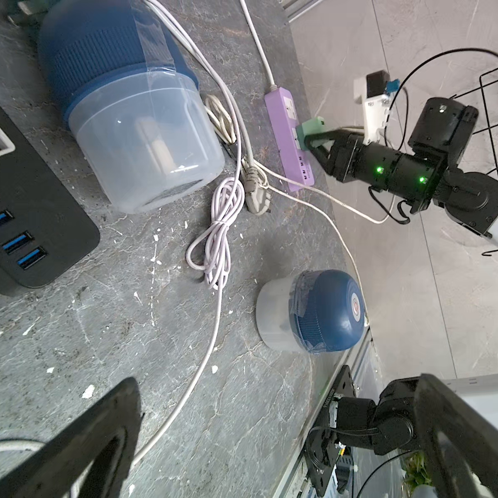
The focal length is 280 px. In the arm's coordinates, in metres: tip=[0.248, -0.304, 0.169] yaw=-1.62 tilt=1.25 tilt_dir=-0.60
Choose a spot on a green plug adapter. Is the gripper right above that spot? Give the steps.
Green plug adapter: at (311, 126)
Going straight down, the gripper lands at: (68, 394)
Error right in the image: about 0.214 m
Error up in the image: about 0.362 m
Image right, in the arm's axes = (cos(yaw), sin(yaw)) = (cos(-1.62), sin(-1.62)) = (-0.049, -0.999)
Image up, in the arm's axes = (-sin(yaw), cos(yaw)) = (0.999, -0.049)
Move = error right * image right + error up * image up = 0.214 * (-0.049, -0.999) + 0.362 * (0.999, -0.049) = (0.351, -0.232) m
Target = tip + move = (0.248, -0.304) + (0.351, -0.232) = (0.599, -0.536) m
Distance to move = sqrt(0.351^2 + (-0.232)^2) = 0.421 m
Lined up (within 0.02 m)? 0.421 >= 0.02, so no
